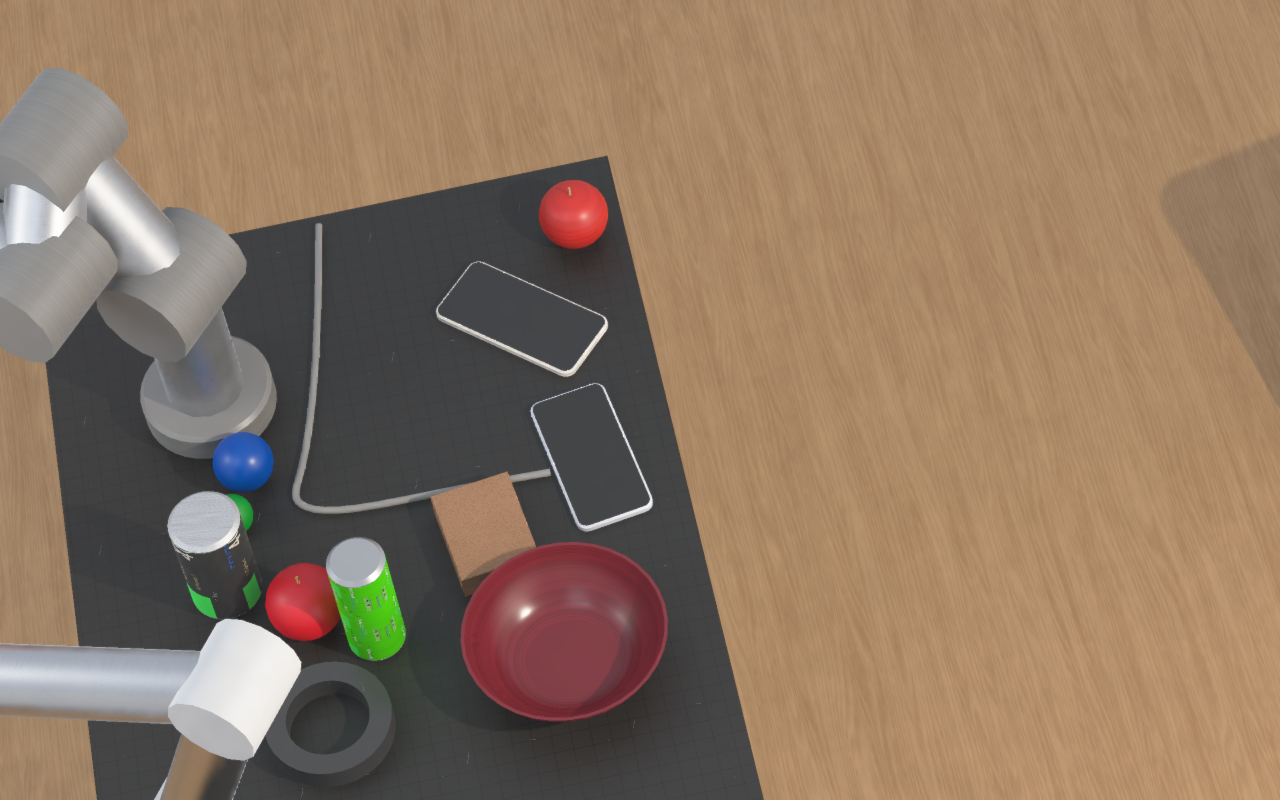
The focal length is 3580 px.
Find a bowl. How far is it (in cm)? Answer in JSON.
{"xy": [564, 631], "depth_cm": 325.5}
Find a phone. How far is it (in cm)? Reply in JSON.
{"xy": [522, 318], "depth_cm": 345.7}
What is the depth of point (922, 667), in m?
4.22
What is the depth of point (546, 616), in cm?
326.3
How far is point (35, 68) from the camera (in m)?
4.88
